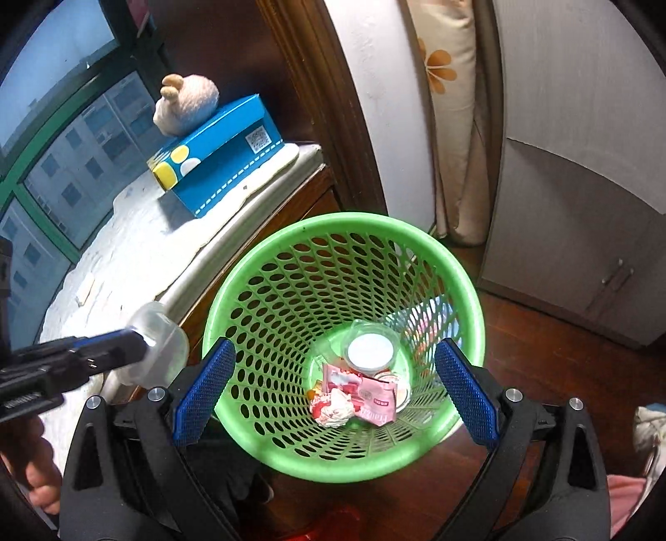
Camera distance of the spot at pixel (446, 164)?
Roughly 22.4 in

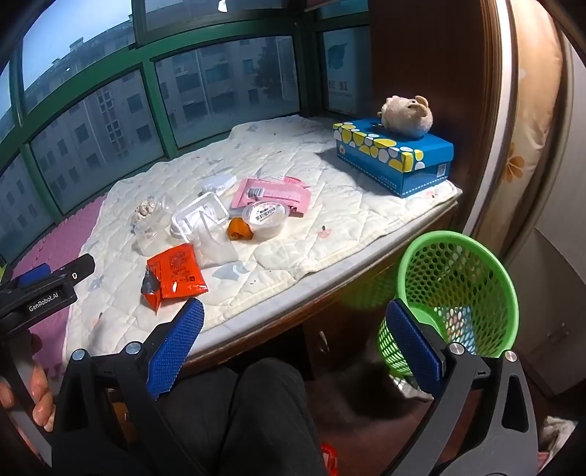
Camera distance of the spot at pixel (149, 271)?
Roughly 11.0 in

